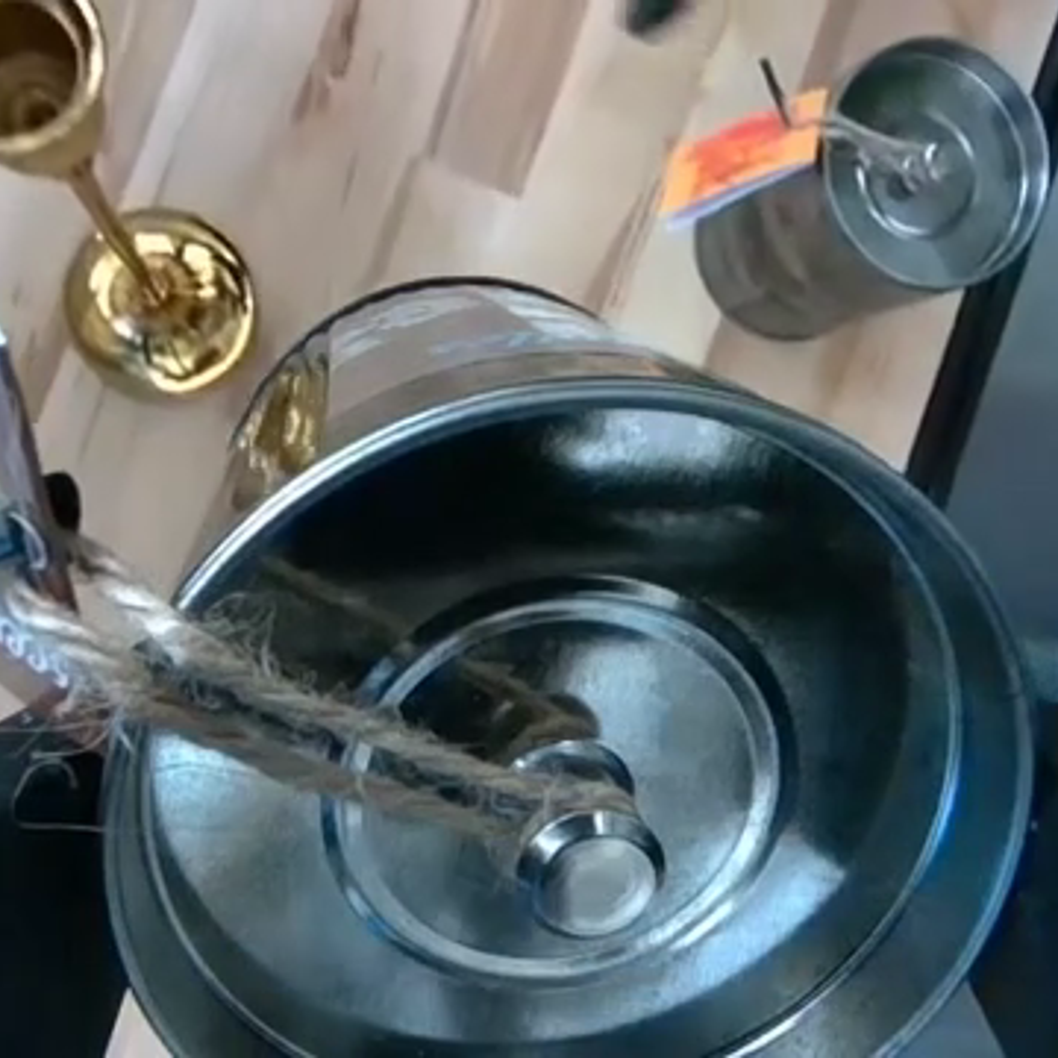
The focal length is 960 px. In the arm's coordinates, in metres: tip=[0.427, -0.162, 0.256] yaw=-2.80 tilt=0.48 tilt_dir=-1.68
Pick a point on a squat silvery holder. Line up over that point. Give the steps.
Squat silvery holder: pixel (586, 739)
Where the gripper would land: (532, 703)
Error right in the picture ≈ -0.006 m (as if seen from straight overhead; perspective puts the point's pixel right of the landing spot)
Error up in the picture ≈ 0.000 m
Picture right, in the arm's axes = (cos(yaw), sin(yaw)) = (cos(-2.80), sin(-2.80)) = (-0.942, -0.335)
Picture up, in the arm's axes = (-sin(yaw), cos(yaw)) = (0.335, -0.942)
Move = error right × picture right + error up × picture up = -0.006 × (-0.942, -0.335) + 0.000 × (0.335, -0.942) = (0.006, 0.002) m
New position = tip + move = (0.427, -0.162) + (0.006, 0.002) = (0.433, -0.160) m
Length of the move = √(0.006² + 0.002²) = 0.006 m
Lined up before the move (within 0.02 m)? 0.006 < 0.02, so yes
